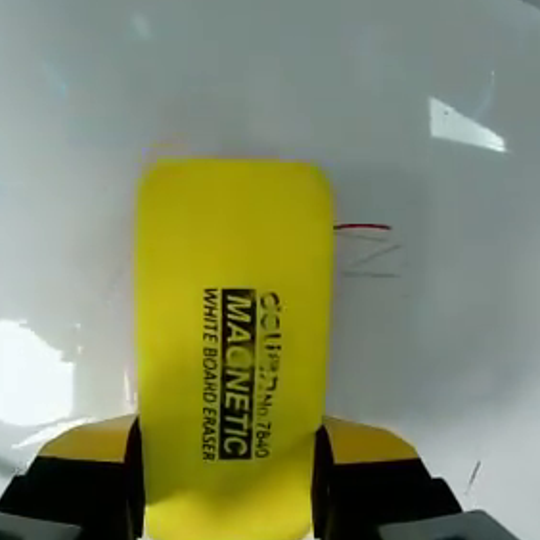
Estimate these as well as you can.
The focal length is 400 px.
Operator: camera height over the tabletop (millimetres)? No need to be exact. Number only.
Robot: 127
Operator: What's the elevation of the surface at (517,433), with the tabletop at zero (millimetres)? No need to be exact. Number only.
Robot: 0
